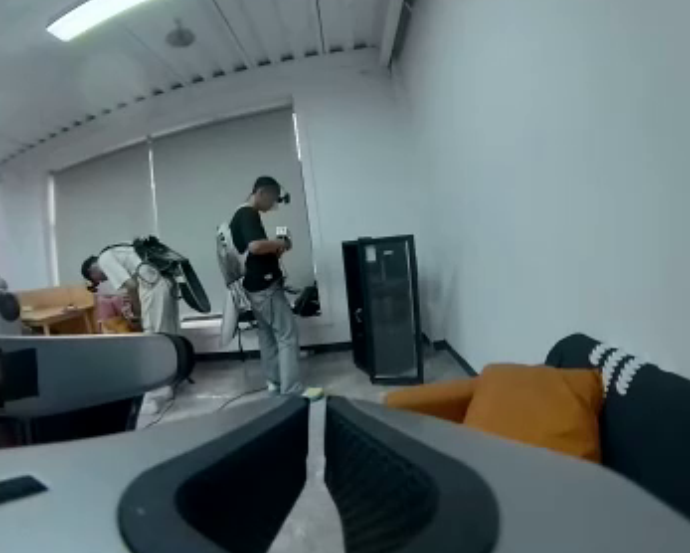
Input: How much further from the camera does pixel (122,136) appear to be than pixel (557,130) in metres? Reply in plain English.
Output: The distance from the camera to pixel (122,136) minus the distance to pixel (557,130) comes out to 1.79 m.
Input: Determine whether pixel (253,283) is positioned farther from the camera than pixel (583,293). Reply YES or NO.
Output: YES.
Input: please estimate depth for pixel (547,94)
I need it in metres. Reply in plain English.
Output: The camera is separated from pixel (547,94) by 0.84 m.
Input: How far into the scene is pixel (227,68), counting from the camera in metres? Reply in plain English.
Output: The distance between the lens and pixel (227,68) is 2.40 m.
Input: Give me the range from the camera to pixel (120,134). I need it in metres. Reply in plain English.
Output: From where the picture was taken, pixel (120,134) is about 2.63 m away.
